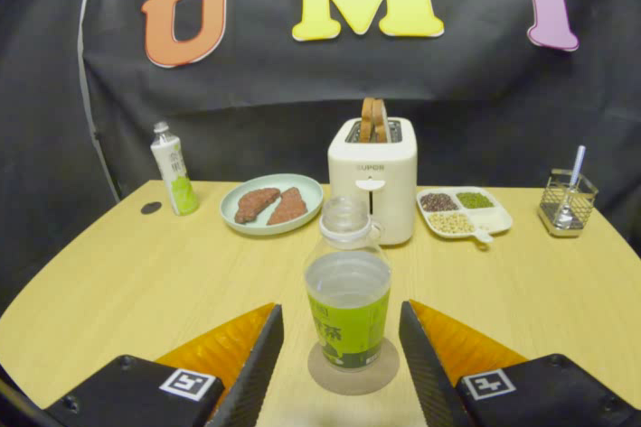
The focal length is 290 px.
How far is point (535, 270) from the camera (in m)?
0.335
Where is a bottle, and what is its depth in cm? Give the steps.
Pixel: (347, 269)
Edge pixels: (304, 278), (389, 289)
Size in pixels = sqrt((389 - 304)**2 + (289 - 278)**2) = 86 px
Real size ~ 5.6 cm
Depth = focal length * real size / size in pixels = 290 * 5.6 / 86 = 18.9 cm
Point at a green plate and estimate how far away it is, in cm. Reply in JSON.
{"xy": [283, 181], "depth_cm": 59.1}
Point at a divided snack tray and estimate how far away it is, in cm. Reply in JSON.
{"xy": [484, 221], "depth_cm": 42.9}
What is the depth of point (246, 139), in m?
0.677
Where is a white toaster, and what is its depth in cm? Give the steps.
Pixel: (371, 167)
Edge pixels: (329, 181), (416, 181)
Size in pixels = 416 - 329 = 87 px
Real size ~ 11.0 cm
Depth = focal length * real size / size in pixels = 290 * 11.0 / 87 = 36.7 cm
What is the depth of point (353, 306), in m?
0.176
